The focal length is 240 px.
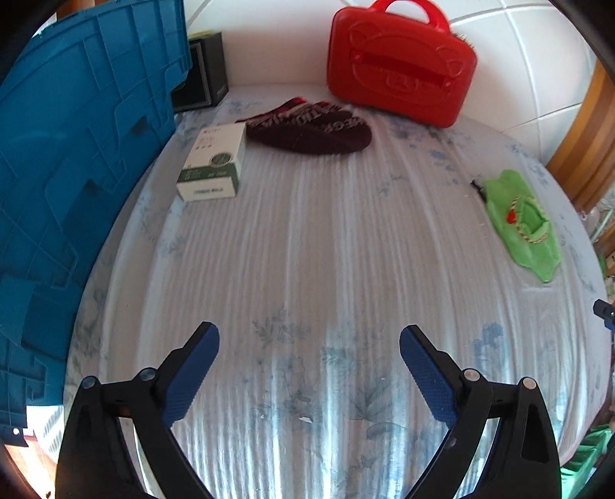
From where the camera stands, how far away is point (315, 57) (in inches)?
16.59

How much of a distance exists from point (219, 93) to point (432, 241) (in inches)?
20.35

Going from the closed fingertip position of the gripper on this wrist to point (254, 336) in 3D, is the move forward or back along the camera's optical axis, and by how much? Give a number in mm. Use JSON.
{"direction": "forward", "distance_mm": 70}

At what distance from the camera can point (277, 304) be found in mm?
216

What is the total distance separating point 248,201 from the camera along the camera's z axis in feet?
0.900

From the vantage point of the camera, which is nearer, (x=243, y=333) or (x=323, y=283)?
(x=243, y=333)

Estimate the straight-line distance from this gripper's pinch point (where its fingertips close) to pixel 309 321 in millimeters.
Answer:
81

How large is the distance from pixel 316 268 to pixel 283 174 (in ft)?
0.474

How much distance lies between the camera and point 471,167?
1.138ft

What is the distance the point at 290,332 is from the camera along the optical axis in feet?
0.668

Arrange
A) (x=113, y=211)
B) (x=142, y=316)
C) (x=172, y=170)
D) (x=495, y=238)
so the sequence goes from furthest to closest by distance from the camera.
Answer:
(x=172, y=170)
(x=495, y=238)
(x=113, y=211)
(x=142, y=316)

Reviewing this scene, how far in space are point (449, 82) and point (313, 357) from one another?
1.641ft

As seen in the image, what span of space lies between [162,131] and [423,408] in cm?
50.0

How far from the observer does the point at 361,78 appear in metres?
0.344

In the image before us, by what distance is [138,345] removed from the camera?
0.607 ft

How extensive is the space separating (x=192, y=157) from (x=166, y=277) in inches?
6.44

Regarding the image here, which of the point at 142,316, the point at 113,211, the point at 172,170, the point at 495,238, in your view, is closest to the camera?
the point at 142,316

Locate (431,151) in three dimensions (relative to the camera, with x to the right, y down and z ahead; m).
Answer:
(0.228, -0.198, 0.355)

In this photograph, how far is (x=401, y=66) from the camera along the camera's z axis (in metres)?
0.298

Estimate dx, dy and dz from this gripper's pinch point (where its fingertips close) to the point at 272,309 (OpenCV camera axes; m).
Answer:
(-0.031, 0.011, 0.082)

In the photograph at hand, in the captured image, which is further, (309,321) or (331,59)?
(331,59)

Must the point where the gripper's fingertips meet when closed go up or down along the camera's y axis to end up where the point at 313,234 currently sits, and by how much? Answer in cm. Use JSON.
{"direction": "up", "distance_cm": 6.2}

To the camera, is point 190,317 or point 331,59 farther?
point 331,59

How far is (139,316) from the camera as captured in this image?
20.0 cm

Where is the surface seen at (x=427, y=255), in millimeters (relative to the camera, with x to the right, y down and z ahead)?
(138, -5, 247)

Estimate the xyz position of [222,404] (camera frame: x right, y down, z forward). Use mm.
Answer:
(-73, 126, 168)
